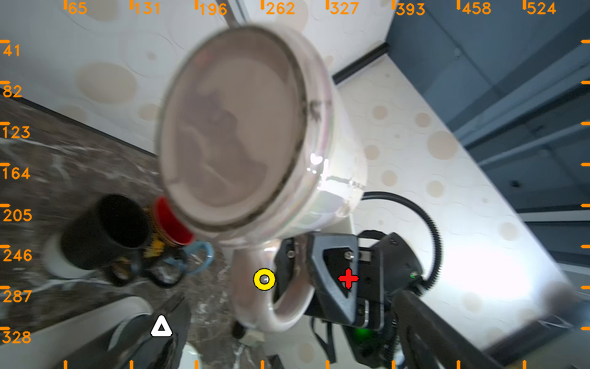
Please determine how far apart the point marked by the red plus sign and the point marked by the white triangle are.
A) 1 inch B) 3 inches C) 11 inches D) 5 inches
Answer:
D
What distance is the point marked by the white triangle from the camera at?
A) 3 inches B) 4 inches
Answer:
A
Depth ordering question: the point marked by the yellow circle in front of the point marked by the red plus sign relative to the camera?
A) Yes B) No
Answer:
A
